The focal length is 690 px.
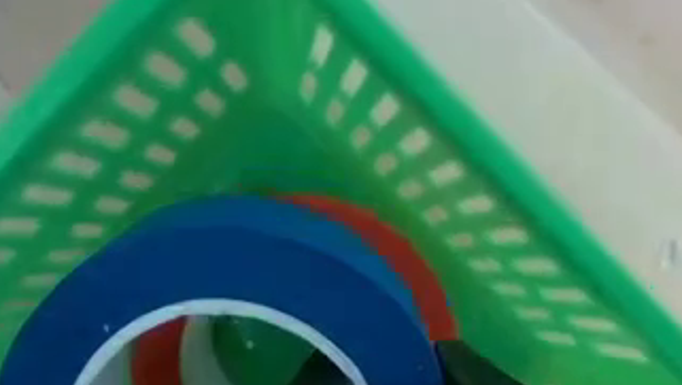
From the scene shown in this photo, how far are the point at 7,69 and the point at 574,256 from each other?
4.88 inches

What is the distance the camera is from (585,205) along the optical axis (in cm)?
15.4

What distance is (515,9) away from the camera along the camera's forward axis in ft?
0.500

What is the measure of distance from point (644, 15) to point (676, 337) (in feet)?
0.267

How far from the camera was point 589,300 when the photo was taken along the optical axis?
10.5 centimetres

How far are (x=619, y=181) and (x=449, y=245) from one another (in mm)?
41

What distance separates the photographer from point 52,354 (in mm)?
87

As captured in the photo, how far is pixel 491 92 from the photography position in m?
0.153

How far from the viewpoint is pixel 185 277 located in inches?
3.36

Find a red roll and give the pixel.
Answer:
[379,245]

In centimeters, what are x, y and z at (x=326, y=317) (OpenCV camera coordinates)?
(-0.2, 1.6, 8.6)

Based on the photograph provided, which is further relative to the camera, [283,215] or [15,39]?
[15,39]

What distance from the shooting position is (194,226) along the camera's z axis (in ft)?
0.279

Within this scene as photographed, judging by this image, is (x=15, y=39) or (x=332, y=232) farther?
(x=15, y=39)

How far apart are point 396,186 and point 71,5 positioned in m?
0.080

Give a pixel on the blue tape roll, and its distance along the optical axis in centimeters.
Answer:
(222, 286), 8.6 centimeters

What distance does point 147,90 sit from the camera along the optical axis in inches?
4.47

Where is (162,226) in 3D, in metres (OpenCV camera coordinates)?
(-0.022, 0.004, 0.087)
